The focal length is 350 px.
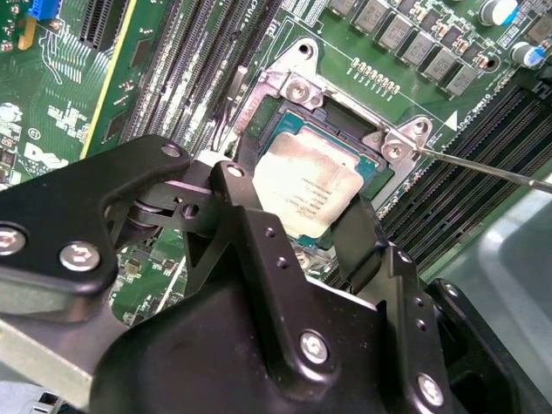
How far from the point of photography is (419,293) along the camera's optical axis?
102mm

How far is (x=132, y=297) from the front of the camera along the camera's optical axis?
0.665ft

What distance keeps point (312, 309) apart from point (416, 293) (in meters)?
0.044

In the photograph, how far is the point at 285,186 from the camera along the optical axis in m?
0.149

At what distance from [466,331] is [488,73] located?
95 millimetres

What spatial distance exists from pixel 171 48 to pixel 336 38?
0.199 ft

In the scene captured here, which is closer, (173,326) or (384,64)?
(173,326)

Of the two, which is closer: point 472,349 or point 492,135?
point 472,349

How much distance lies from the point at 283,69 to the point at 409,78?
0.048 meters

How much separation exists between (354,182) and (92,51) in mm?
116

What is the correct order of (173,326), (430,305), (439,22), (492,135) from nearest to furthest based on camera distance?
1. (173,326)
2. (430,305)
3. (439,22)
4. (492,135)

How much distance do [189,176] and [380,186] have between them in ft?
0.283

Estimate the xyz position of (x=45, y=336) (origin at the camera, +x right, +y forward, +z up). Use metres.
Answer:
(-0.039, 0.058, -0.022)

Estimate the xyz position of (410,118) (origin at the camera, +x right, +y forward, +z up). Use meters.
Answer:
(0.055, 0.140, 0.036)

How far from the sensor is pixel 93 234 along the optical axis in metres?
0.069

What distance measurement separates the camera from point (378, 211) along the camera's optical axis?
0.536 feet

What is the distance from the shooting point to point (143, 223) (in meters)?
0.108

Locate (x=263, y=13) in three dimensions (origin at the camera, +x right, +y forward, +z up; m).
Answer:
(-0.004, 0.120, 0.068)

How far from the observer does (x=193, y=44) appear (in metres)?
0.126

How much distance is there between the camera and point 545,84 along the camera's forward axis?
11.8 centimetres

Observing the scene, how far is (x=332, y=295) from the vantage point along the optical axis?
3.59 inches

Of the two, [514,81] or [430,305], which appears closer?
[430,305]

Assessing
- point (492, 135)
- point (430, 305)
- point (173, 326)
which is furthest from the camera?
point (492, 135)
